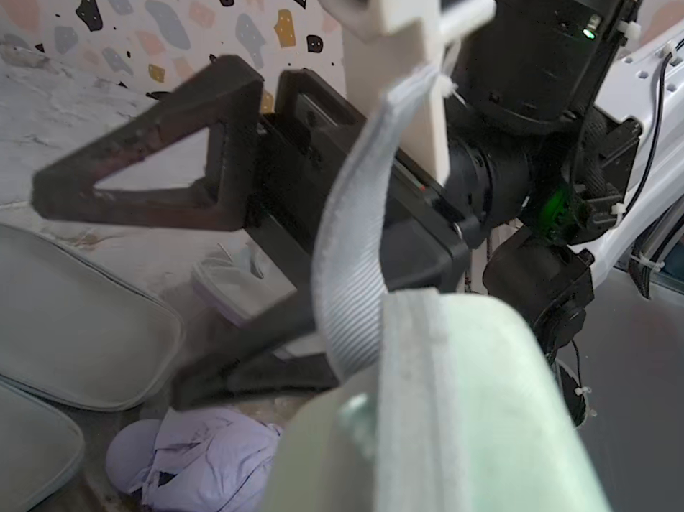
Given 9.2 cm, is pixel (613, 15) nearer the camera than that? no
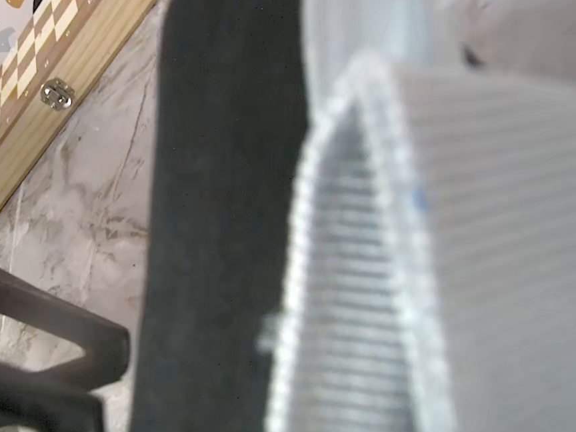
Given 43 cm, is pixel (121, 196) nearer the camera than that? yes
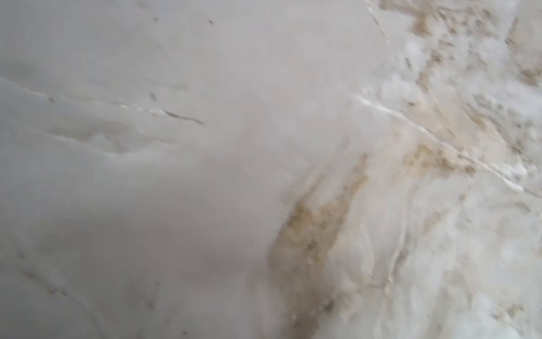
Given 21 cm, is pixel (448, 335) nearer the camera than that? yes
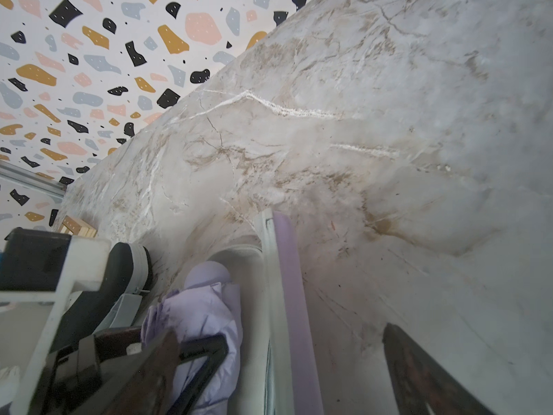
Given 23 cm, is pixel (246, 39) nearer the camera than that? no
